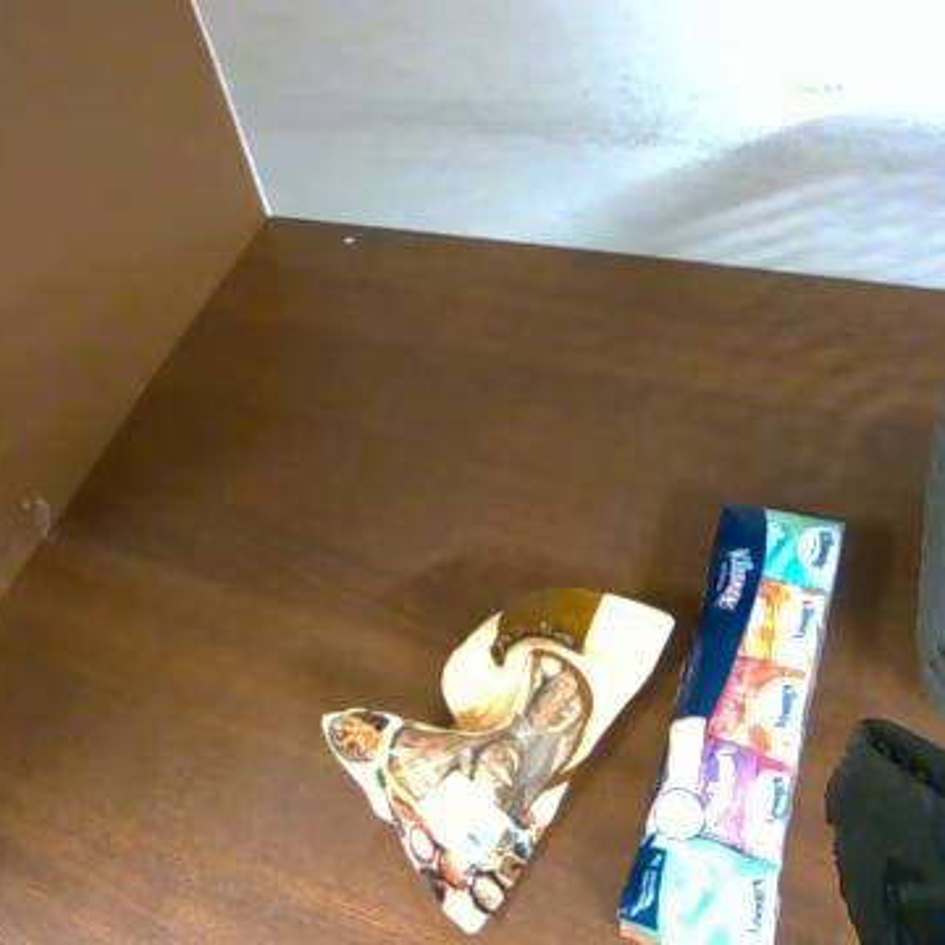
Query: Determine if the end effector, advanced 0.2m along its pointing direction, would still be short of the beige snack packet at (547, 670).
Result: yes
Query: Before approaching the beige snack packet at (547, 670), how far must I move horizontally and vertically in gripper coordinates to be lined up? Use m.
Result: right by 0.085m, then down by 0.263m
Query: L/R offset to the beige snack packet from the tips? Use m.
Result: right by 0.085m
